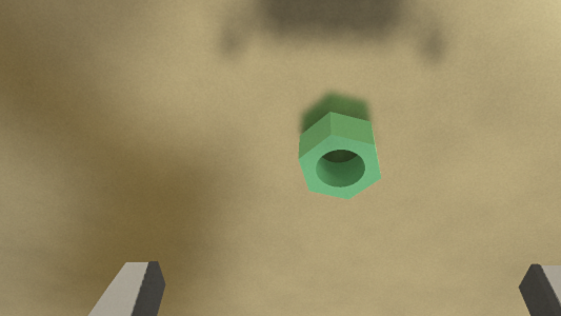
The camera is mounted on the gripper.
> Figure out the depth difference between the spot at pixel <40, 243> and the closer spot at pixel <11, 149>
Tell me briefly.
Close to 1.4 in.
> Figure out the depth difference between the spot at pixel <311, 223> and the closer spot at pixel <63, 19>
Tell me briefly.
Close to 1.9 in.
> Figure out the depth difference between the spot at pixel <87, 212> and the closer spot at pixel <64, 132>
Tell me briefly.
Close to 1.0 in.
